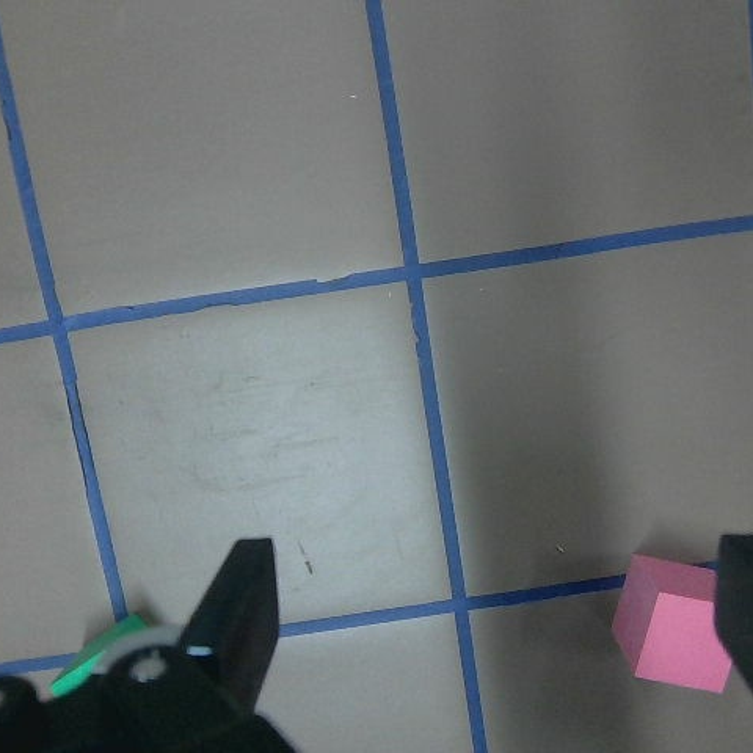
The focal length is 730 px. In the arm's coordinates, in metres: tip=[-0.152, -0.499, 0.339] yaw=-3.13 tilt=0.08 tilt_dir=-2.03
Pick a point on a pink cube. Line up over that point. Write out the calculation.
Pink cube: at (673, 628)
Going straight down, the gripper lands at: (453, 364)
Gap right in the image ≈ 0.136 m
Gap up in the image ≈ -0.166 m
Image right, in the arm's axes = (cos(yaw), sin(yaw)) = (cos(-3.13), sin(-3.13)) = (-1.000, -0.012)
Image up, in the arm's axes = (-sin(yaw), cos(yaw)) = (0.012, -1.000)
Move = gap right × image right + gap up × image up = 0.136 × (-1.000, -0.012) + (-0.166) × (0.012, -1.000) = (-0.138, 0.164) m
Target = tip + move = (-0.152, -0.499) + (-0.138, 0.164) = (-0.290, -0.335) m
Length of the move = √((-0.138)² + 0.164²) = 0.214 m
Lined up before the move (within 0.02 m)? 0.214 ≥ 0.02, so no
